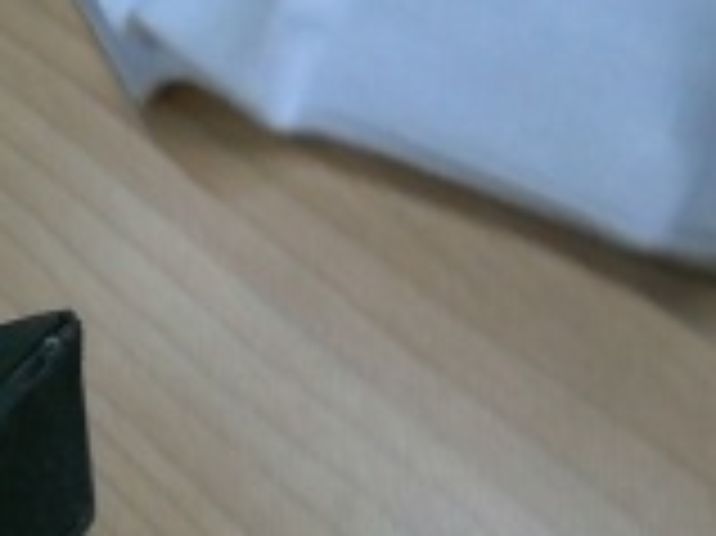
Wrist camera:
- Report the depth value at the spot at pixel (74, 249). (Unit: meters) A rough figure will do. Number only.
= 0.20
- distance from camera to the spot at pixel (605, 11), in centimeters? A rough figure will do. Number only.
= 21
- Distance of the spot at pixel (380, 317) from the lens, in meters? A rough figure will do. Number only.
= 0.19
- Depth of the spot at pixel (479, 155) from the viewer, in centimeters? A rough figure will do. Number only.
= 20
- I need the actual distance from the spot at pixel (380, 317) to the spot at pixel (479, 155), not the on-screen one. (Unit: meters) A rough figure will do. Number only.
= 0.04
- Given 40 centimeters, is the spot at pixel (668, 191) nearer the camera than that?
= yes
